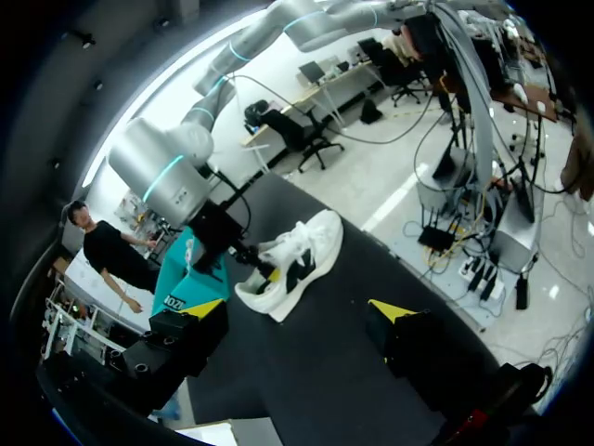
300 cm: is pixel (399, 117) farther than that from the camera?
no
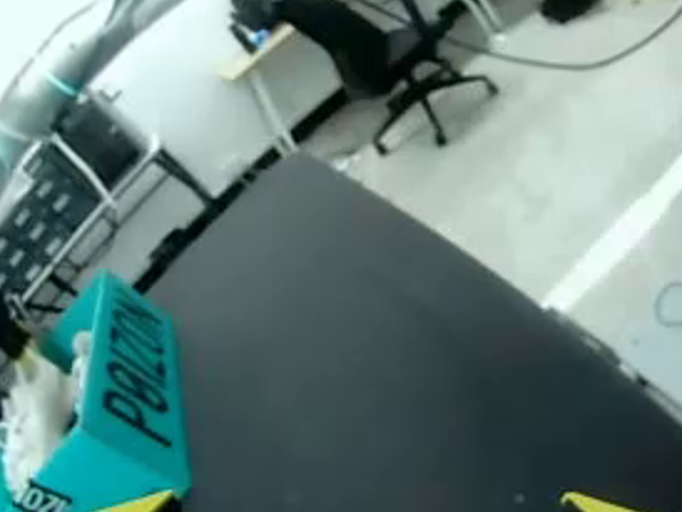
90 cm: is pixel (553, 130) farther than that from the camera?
yes
